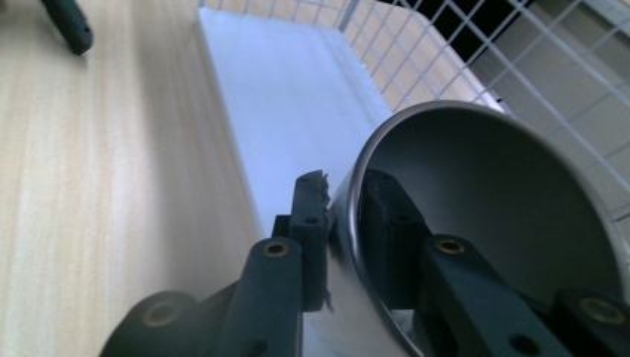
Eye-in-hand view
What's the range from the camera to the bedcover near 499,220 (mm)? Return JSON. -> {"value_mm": null}
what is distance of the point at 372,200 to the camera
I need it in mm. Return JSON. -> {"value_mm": 93}
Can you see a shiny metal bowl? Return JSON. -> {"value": true}
